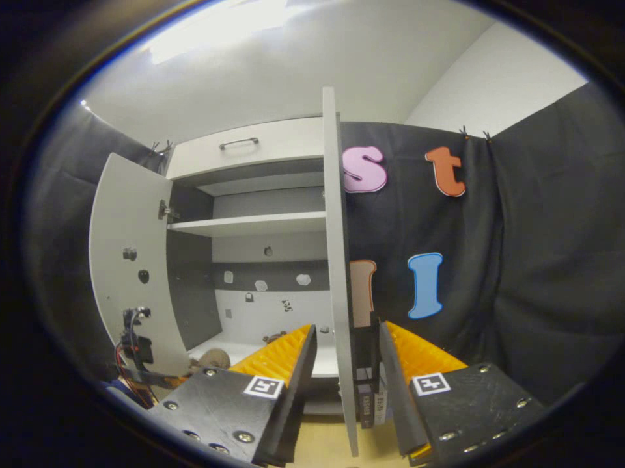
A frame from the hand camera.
What's the z-distance of the metal handle at <239, 142> from the camera?
1: 50.3 cm
2: 27.4 cm
1
is the camera less than 50 cm away from the spot at <368, 286>
1: Yes
2: No
2
Estimate the distance between the camera and the spot at <220, 238>.
1: 198.9 cm
2: 78.7 cm
3: 316.1 cm
4: 125.1 cm
2
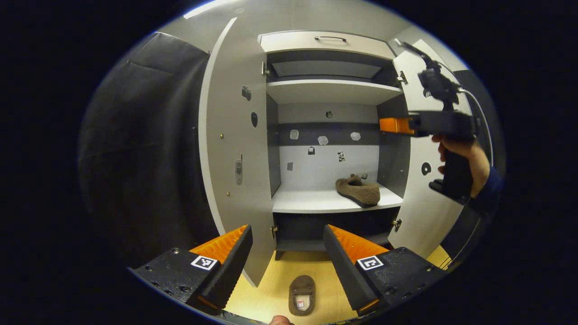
What's the z-distance of the spot at <243, 72> from the camera?
1: 14.4 cm
2: 22.4 cm
2
is the camera less than 100 cm away from the shoe cabinet at <332, 92>
1: Yes
2: No
1
Estimate the distance between the camera and the spot at <238, 176>.
1: 23.6 cm
2: 11.5 cm
3: 48.4 cm
1
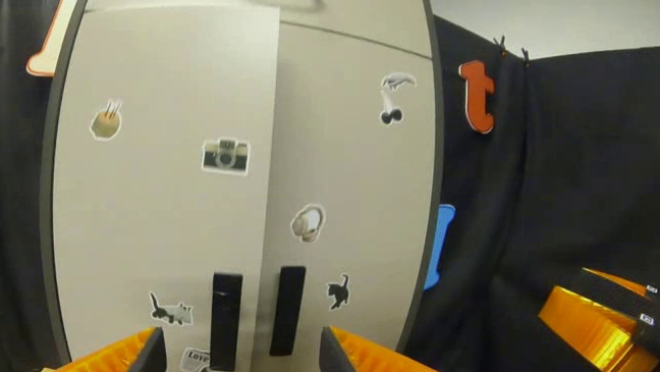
What's the z-distance of the spot at <398, 179> from the camera?
1: 27.1 cm
2: 43.5 cm
2
is the camera less than 50 cm away from the spot at <176, 95>
1: No
2: Yes
2
Estimate the distance between the camera and the spot at <224, 45>.
1: 17.0 cm
2: 30.0 cm
3: 53.0 cm
2
